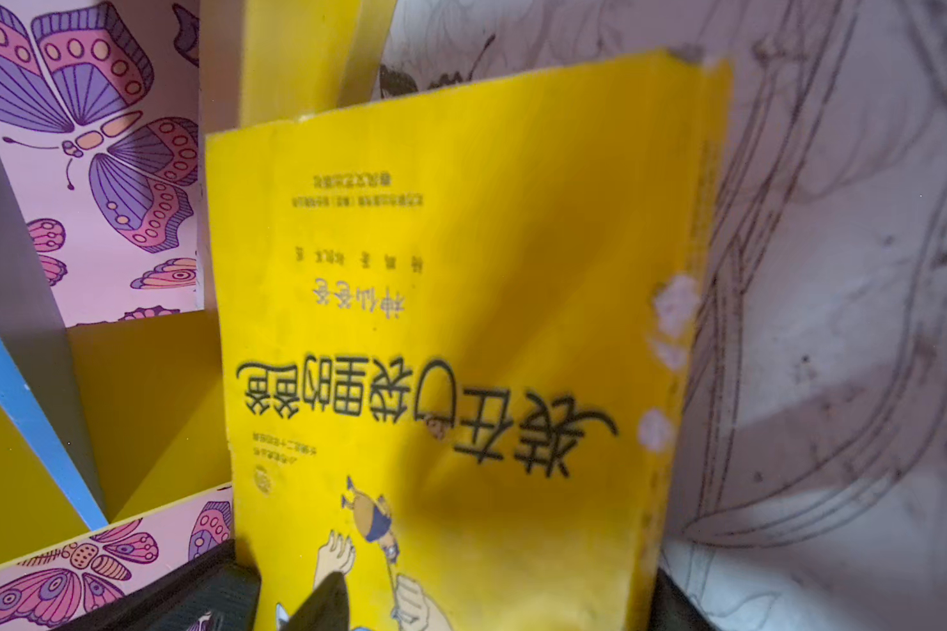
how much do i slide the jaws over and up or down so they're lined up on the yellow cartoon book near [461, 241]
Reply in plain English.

The gripper is lined up with the yellow cartoon book near [461, 241] once it moves 0.004m left and 0.067m up.

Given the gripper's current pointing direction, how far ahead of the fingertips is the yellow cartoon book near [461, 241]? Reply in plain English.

The remaining forward travel before the fingers are even with the yellow cartoon book near [461, 241] is 0.022m.

